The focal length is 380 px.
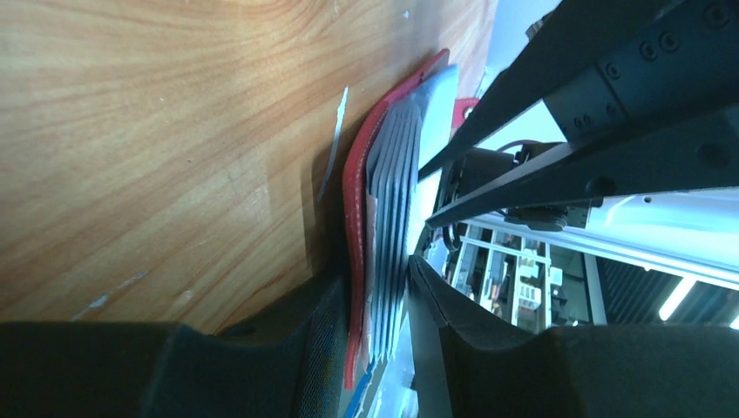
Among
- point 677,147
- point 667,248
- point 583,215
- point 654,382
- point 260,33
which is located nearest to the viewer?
point 654,382

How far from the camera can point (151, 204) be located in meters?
0.053

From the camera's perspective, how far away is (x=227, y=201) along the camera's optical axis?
0.227 ft

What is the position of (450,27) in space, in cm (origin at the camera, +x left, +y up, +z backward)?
(-4.7, 11.7, -23.5)

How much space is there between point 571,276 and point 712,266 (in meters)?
4.765

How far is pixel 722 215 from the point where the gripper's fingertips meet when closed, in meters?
0.327

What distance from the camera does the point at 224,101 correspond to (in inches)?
2.45

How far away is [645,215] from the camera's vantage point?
33.2cm

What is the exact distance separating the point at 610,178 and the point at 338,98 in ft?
0.296

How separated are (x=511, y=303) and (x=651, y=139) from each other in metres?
4.980

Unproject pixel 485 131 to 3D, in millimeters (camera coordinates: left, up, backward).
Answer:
(-42, 31, -145)

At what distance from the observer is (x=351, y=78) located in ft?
0.358

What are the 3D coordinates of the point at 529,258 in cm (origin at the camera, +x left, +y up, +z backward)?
(-205.3, -61.0, -502.6)

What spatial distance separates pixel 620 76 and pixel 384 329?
4.56 inches

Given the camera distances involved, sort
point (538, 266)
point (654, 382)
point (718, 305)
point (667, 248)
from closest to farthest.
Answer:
point (654, 382)
point (667, 248)
point (718, 305)
point (538, 266)

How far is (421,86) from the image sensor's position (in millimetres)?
170

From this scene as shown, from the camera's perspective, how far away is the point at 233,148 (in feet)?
0.221

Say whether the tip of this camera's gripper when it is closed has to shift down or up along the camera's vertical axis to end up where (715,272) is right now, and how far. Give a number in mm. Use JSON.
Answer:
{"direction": "down", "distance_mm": 85}

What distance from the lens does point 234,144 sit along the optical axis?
0.221 feet

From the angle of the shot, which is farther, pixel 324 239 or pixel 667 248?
pixel 667 248

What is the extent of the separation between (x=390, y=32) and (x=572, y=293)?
17.592ft

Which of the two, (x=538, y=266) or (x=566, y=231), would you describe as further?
(x=538, y=266)

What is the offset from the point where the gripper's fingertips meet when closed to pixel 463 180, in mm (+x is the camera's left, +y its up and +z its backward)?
(-94, 53, -253)

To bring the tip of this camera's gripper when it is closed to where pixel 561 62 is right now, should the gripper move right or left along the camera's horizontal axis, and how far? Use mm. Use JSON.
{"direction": "right", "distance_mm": 58}

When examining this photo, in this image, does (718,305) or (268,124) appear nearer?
(268,124)

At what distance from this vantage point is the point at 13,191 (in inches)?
1.46

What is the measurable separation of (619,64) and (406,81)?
7.7 cm
